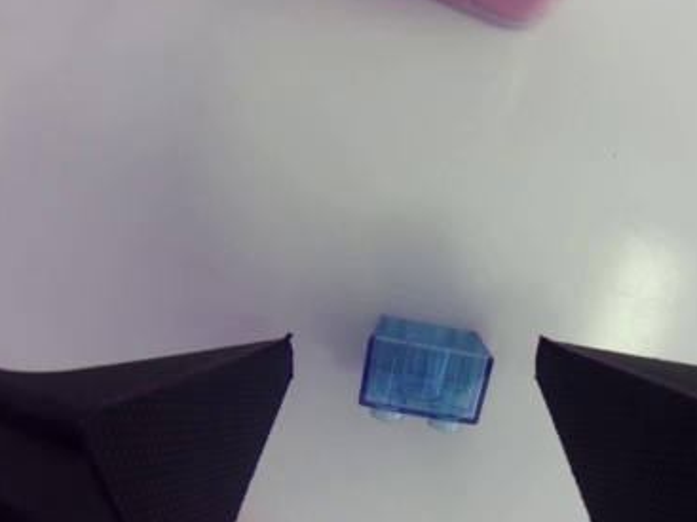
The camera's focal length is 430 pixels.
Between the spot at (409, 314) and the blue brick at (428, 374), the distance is 32 millimeters.
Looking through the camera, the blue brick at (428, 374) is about 105 millimeters away.
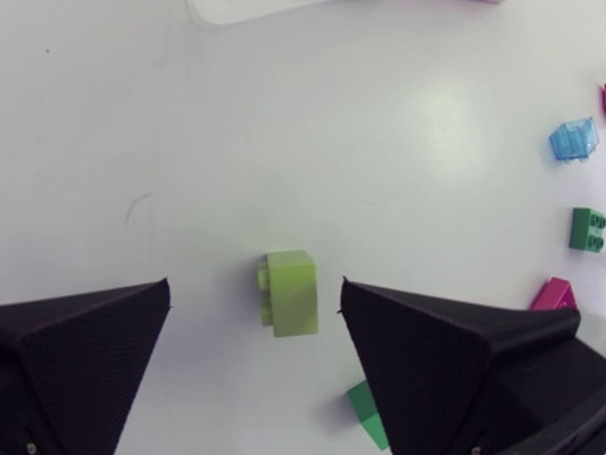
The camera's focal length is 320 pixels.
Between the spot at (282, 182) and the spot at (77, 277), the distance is 125 millimeters.
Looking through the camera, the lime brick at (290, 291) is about 127 millimeters away.
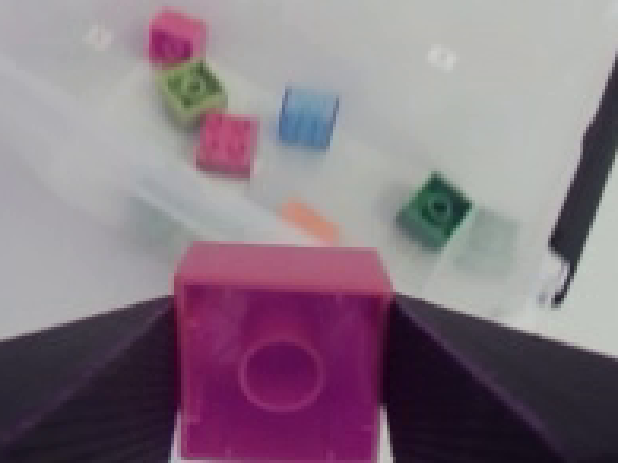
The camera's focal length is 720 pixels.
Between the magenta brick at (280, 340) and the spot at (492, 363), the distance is 38 millimeters.
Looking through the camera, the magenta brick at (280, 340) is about 99 millimeters away.
